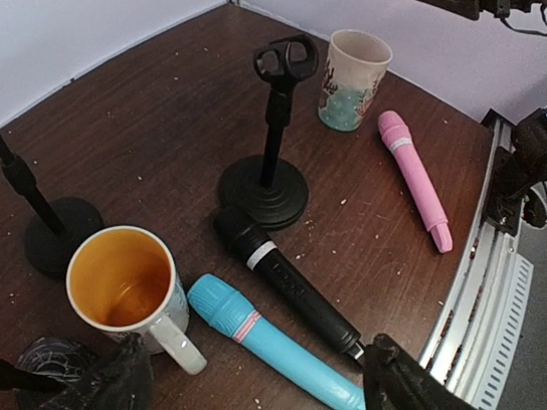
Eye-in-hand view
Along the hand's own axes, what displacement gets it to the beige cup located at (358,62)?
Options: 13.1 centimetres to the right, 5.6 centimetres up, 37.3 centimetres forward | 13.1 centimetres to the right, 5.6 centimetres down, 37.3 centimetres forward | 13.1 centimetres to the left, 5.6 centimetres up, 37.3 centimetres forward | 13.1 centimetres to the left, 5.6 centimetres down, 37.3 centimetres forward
13.1 centimetres to the right, 5.6 centimetres up, 37.3 centimetres forward

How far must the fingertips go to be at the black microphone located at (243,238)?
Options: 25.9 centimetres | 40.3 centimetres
25.9 centimetres

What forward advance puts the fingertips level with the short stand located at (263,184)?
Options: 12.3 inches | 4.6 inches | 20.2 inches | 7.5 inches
12.3 inches

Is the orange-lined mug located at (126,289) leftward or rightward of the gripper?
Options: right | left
left

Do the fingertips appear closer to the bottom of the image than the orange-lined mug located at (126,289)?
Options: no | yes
yes

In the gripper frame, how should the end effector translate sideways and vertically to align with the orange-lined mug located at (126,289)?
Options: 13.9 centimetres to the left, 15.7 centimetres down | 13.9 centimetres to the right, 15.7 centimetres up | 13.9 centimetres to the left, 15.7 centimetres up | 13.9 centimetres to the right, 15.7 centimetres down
13.9 centimetres to the left, 15.7 centimetres down

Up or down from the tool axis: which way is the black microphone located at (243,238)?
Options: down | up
down

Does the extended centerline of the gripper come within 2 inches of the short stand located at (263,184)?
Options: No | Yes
No

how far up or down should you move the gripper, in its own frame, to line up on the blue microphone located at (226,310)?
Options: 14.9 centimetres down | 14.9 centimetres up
14.9 centimetres down

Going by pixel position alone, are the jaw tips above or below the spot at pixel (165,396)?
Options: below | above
above

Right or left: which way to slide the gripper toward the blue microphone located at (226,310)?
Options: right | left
left

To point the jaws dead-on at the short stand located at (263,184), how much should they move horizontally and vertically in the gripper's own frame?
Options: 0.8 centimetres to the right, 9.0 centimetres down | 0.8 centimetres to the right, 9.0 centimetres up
0.8 centimetres to the right, 9.0 centimetres down

